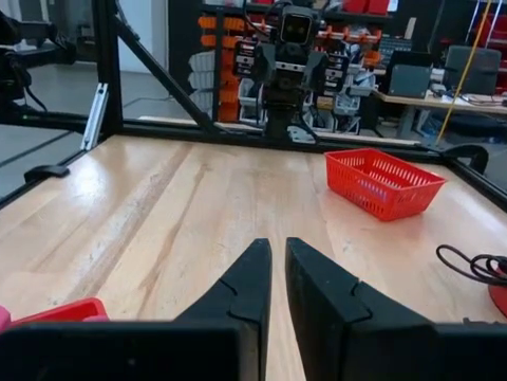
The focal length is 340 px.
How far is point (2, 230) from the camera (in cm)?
38.5
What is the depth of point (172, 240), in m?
0.39
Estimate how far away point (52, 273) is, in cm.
32.8
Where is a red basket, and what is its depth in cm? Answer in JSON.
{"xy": [388, 186], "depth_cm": 45.4}
